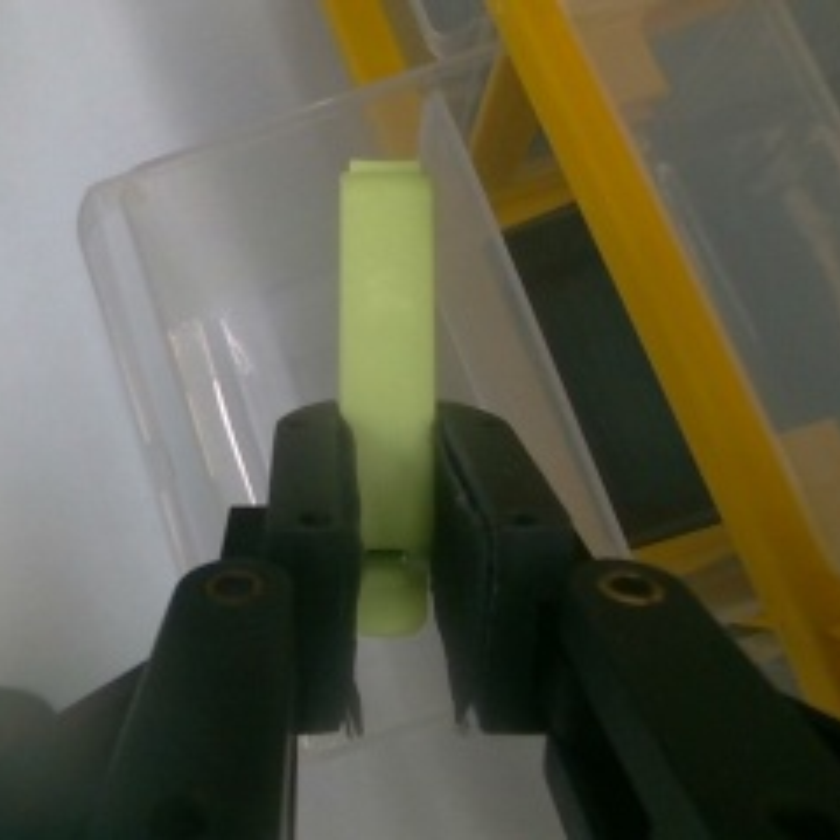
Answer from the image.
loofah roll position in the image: Loofah roll not visible
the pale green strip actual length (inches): 2.2
